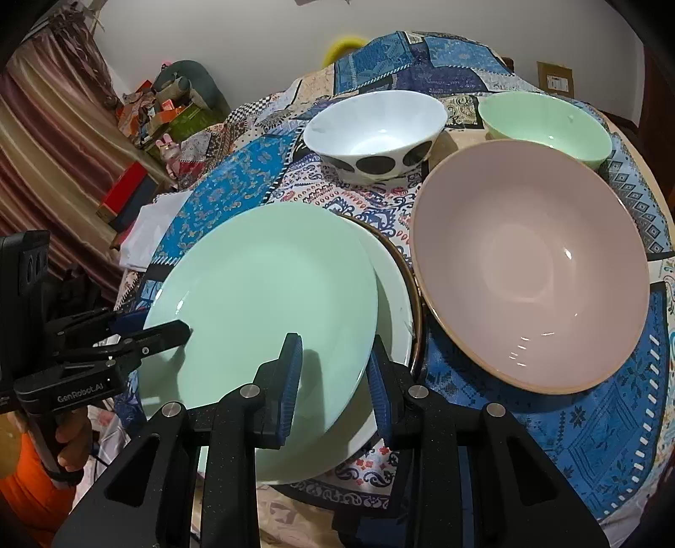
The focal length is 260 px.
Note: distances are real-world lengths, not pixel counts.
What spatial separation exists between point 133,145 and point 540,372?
203.9cm

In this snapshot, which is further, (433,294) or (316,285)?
(316,285)

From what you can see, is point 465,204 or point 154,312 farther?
point 154,312

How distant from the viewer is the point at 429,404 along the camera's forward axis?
0.07 metres

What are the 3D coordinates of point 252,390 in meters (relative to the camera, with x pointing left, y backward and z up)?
(0.025, -0.077, -0.036)

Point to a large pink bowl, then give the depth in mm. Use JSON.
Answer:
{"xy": [531, 269], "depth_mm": 134}

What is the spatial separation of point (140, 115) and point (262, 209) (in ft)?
6.18

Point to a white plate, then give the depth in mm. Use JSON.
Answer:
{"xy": [394, 295], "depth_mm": 138}

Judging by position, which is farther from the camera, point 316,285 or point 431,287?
point 316,285

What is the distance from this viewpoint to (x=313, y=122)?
246 millimetres

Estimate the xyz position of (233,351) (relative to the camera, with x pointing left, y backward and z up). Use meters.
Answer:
(0.058, -0.146, -0.043)

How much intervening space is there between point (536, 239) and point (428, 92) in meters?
0.36

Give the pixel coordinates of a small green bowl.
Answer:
[544,122]

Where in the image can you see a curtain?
[50, 126]

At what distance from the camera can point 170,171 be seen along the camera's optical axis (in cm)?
92.6

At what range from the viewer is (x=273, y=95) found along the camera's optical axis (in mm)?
822

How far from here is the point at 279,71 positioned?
118.3 centimetres

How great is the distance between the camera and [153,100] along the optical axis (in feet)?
3.65

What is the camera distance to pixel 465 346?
3.67 inches

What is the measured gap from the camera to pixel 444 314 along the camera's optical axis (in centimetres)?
10.7

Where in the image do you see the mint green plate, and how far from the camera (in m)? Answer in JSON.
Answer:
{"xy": [262, 290], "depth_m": 0.164}

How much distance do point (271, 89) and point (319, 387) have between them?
178.3 centimetres
